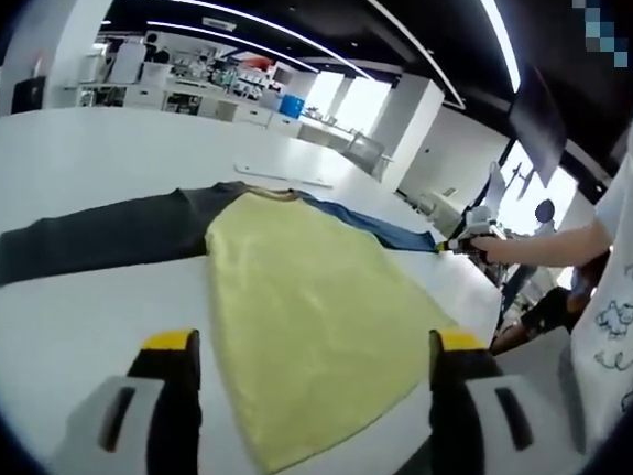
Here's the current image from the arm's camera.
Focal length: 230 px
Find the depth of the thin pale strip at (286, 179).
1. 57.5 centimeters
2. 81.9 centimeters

1. 57.5 centimeters

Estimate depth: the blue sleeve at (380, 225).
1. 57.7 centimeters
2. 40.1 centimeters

1. 57.7 centimeters

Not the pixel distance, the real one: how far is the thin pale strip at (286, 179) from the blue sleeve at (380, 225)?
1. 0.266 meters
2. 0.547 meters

1. 0.266 meters

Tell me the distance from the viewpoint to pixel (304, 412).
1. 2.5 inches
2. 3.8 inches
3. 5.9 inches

3. 5.9 inches

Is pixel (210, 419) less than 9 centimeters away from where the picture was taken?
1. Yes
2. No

2. No

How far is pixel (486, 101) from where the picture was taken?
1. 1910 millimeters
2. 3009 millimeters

2. 3009 millimeters

